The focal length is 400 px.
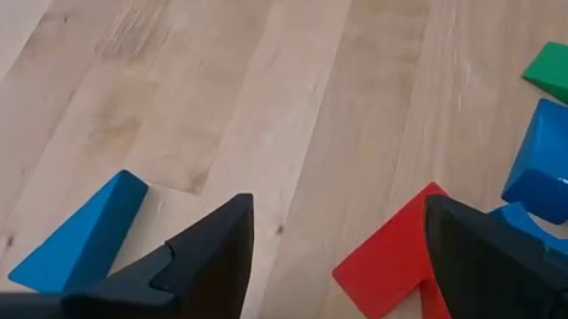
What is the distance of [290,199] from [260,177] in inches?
0.77

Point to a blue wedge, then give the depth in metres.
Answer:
(84,238), 0.178 metres

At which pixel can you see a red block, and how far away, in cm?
[390,275], 18.0 cm

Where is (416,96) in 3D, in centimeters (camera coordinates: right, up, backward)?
(7.4, 3.5, -21.7)

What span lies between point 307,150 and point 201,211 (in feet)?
0.206

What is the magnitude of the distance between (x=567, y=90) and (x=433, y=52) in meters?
0.072

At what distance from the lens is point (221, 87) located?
22.8 cm

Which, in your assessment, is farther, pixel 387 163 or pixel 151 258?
pixel 387 163

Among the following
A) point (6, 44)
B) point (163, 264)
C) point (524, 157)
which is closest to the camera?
point (163, 264)

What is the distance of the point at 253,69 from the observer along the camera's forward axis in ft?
0.755

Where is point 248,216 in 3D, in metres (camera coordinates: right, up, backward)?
(-0.009, -0.014, -0.099)

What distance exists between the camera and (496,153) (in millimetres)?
203

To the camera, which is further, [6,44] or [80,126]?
[6,44]

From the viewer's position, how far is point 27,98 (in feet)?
0.770

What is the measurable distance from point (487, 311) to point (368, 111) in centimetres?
15.2

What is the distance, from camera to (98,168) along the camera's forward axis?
0.217 m

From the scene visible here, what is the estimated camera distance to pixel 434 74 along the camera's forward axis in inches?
8.69

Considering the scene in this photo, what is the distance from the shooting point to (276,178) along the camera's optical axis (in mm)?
207

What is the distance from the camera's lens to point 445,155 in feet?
0.671
